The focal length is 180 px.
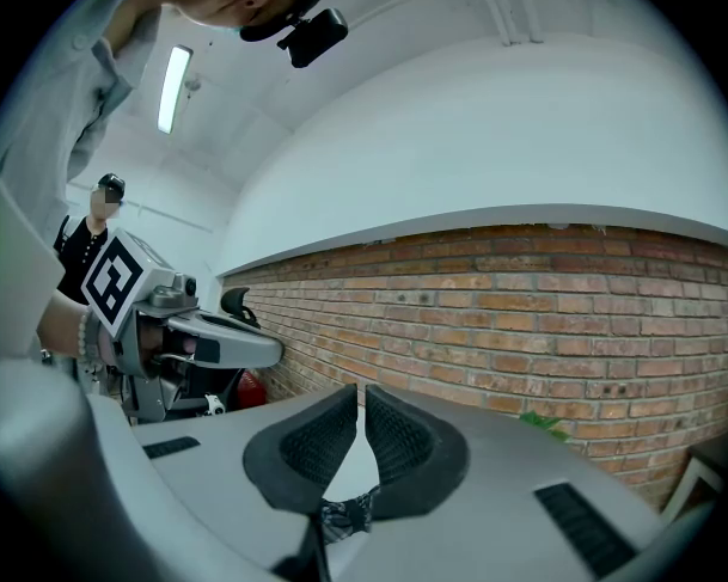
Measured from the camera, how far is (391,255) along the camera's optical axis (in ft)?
2.483

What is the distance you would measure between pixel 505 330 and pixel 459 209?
0.384 metres

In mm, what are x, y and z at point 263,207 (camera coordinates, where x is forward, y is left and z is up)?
(1564, 998, 841)

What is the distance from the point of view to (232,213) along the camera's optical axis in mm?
2761

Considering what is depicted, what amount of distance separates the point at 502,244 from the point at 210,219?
12.972 feet

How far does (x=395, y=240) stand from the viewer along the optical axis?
29.93 inches

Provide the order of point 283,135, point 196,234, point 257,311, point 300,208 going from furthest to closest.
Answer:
1. point 196,234
2. point 283,135
3. point 257,311
4. point 300,208

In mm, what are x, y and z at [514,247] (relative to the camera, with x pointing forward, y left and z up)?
(476, -482, 138)

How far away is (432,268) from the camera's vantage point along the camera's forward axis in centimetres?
63.4

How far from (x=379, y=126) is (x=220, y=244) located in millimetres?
3258

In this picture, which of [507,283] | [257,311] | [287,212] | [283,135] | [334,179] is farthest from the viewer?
[283,135]

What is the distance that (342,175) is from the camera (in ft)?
2.819

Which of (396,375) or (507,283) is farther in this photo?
(396,375)

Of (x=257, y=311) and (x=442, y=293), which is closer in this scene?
(x=442, y=293)

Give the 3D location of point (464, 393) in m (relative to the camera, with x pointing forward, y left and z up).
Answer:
(0.479, -0.316, -0.320)

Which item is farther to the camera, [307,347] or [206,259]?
[206,259]

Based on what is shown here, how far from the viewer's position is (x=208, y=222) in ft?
8.186

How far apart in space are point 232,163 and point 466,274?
3734mm

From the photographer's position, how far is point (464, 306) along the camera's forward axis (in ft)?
1.775

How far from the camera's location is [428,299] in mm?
620

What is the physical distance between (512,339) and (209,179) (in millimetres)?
4475

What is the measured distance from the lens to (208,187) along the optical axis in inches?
95.66

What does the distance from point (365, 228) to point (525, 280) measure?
583 mm
